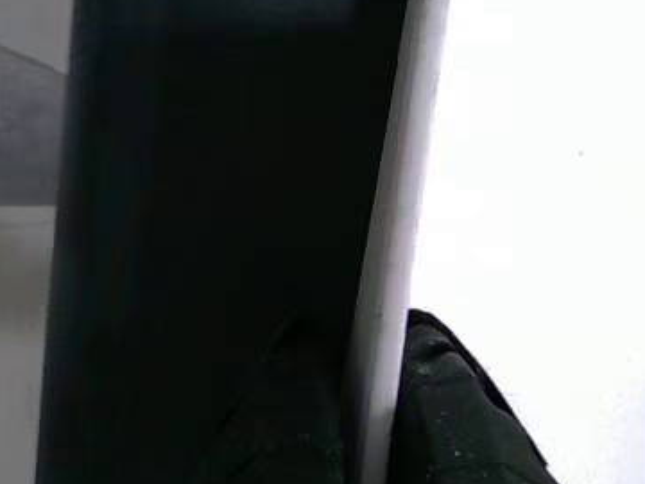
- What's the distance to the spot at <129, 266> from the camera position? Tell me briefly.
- About 12.2 cm.
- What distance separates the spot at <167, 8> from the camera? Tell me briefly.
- I'd say 11.9 cm.
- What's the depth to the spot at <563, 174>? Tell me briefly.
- The depth is 13.8 cm.
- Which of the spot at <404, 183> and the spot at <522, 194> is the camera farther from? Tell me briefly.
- The more distant is the spot at <522, 194>.
